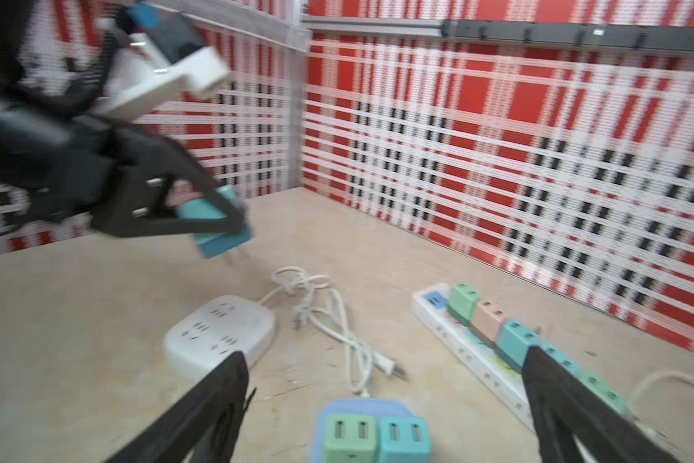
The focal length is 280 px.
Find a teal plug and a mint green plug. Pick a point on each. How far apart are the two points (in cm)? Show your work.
Teal plug: pixel (212, 243), depth ≈ 22.4 cm
Mint green plug: pixel (350, 430), depth ≈ 21.4 cm
Gap across the image ≈ 17.5 cm
Depth gap = 22.4 − 21.4 = 1.0 cm
Straight-line distance = √(gap across the image² + depth gap²) = √(17.5² + 1.0²) = 17.5 cm
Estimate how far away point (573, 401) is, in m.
0.07
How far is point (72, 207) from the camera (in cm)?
16.3
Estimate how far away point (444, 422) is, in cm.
30.8
